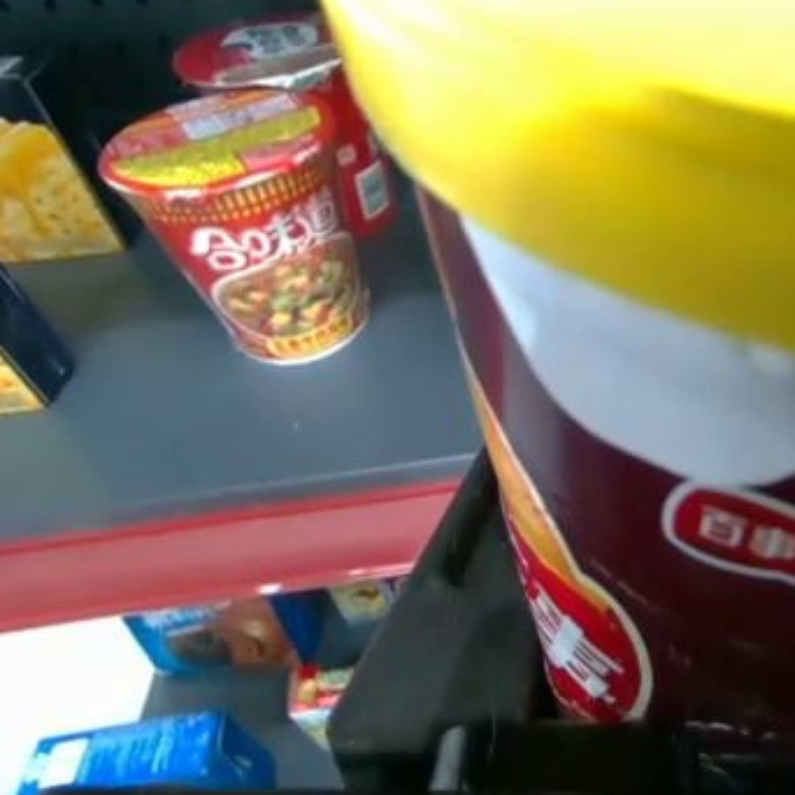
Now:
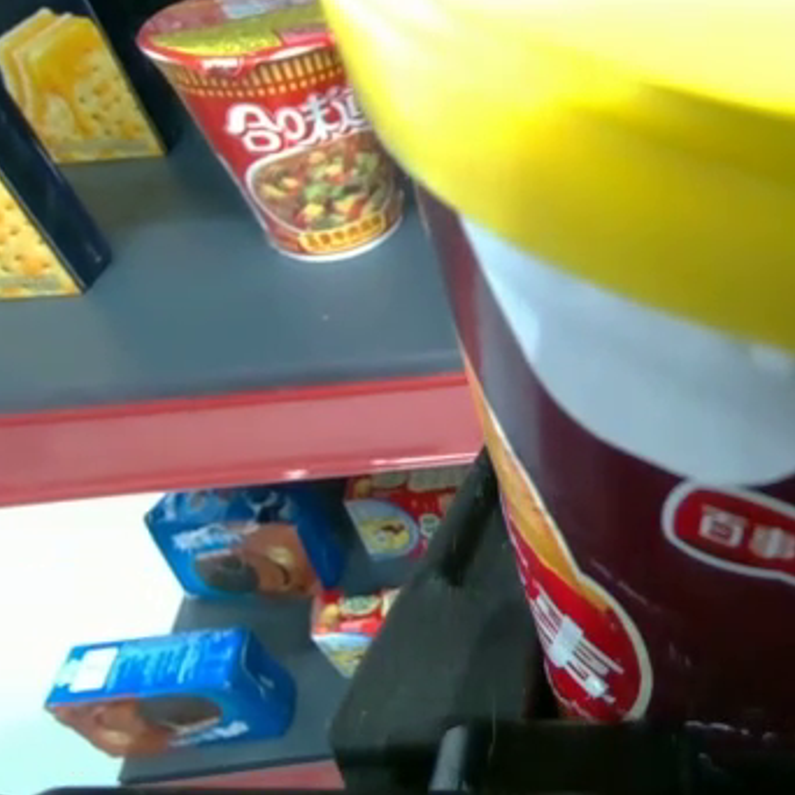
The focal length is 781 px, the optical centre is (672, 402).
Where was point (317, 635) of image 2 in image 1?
[294, 712]
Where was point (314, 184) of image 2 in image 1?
[281, 296]
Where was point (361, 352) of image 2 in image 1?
[334, 462]
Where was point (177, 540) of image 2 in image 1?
[147, 618]
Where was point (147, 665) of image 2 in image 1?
[119, 756]
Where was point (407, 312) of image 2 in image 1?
[379, 417]
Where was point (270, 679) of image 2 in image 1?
[248, 759]
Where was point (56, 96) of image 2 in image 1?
[13, 199]
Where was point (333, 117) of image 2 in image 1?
[297, 232]
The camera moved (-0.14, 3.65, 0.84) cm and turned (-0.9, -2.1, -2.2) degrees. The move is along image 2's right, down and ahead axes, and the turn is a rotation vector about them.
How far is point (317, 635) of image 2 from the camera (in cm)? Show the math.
Match in image 1: (294, 712)
Lens distortion: small
With the camera's turn undone = (294, 712) rotated by (0.9, 2.1, 2.2) degrees = (320, 679)
Shift in y = 679 − 635 = 44 px
Pixels from centre = 679 − 402 = 277 px
Depth = (focal length × move down − pixels from centre × move ahead) ÷ shift = (781 × 3.65 − 277 × 0.84) ÷ 44 = (2850.65 − 232.68) ÷ 44 = 2617.97 ÷ 44 = 59.5 cm
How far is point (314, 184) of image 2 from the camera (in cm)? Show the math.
Match in image 1: (281, 296)
Lens distortion: small
With the camera's turn undone = (281, 296) rotated by (0.9, 2.1, 2.2) degrees = (320, 271)
Shift in y = 271 − 184 = 87 px
Pixels from centre = 271 − 402 = -131 px
Depth = (focal length × move down − pixels from centre × move ahead) ÷ shift = (781 × 3.65 − (-131) × 0.84) ÷ 87 = (2850.65 − (-110.04)) ÷ 87 = 2960.69 ÷ 87 = 34.0 cm
